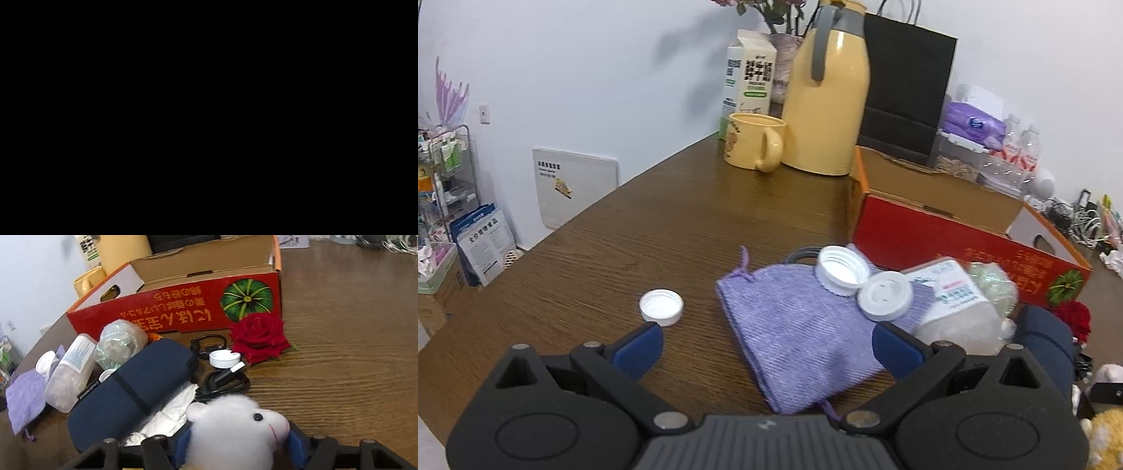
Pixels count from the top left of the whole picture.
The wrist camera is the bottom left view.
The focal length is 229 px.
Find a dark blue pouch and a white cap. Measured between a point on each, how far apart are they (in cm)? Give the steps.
Dark blue pouch: at (128, 393), depth: about 17.2 cm
White cap: at (225, 359), depth: about 21.5 cm
Offset in the image plane: about 8.3 cm
Depth offset = 21.5 - 17.2 = 4.3 cm
Total distance = sqrt(offset in the image plane^2 + depth offset^2) = sqrt(8.3^2 + 4.3^2) = 9.3 cm
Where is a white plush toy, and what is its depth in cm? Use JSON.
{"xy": [236, 440], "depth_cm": 10.7}
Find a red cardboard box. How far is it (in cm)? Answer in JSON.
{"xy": [178, 310], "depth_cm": 26.0}
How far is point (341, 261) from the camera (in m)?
0.42
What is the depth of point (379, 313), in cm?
26.0
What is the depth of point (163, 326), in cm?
28.1
